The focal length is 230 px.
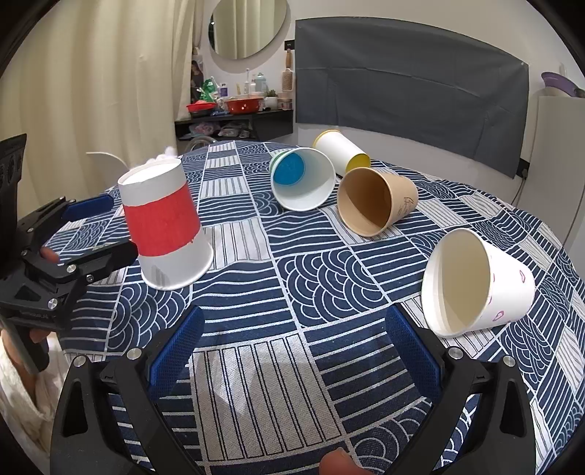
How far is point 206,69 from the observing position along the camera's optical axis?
3.526 feet

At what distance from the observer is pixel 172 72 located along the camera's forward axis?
85.7cm

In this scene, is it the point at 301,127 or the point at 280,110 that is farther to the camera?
the point at 301,127

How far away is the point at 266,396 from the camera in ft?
0.338

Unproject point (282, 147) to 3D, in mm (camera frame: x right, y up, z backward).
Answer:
(-21, 235, -511)

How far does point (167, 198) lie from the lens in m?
0.135

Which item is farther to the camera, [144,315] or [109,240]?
[109,240]

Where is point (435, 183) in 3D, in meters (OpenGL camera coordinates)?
(0.292, 0.123, -0.377)

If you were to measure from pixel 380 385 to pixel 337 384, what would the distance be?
27 mm

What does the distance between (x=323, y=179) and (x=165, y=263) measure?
205mm

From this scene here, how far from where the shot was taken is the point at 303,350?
128 mm

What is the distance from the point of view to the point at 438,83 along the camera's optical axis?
612 millimetres

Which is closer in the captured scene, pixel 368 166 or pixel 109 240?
pixel 109 240

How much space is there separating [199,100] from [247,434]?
148.9 cm

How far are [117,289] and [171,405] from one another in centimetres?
12.2

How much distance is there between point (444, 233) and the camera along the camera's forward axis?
0.236 metres

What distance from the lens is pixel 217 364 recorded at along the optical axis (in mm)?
117

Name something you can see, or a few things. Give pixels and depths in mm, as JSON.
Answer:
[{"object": "round table", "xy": [256, 384], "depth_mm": 109}]
